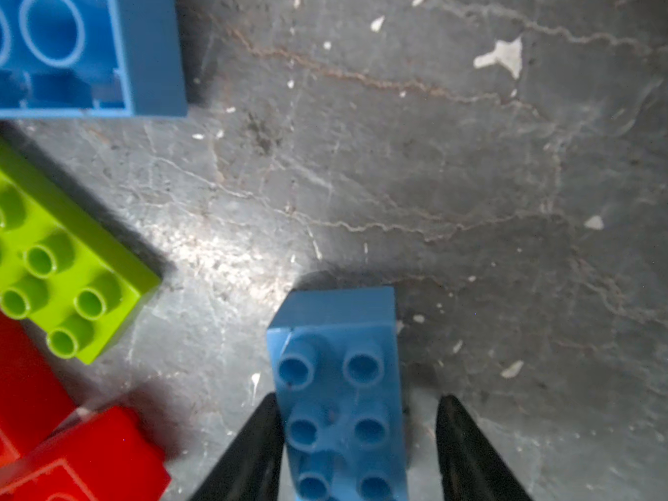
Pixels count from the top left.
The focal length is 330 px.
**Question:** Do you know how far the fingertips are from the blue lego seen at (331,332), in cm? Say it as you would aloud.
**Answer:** three centimetres

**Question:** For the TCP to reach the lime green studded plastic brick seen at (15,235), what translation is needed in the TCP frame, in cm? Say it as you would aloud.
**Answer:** ten centimetres to the left, four centimetres up, two centimetres forward

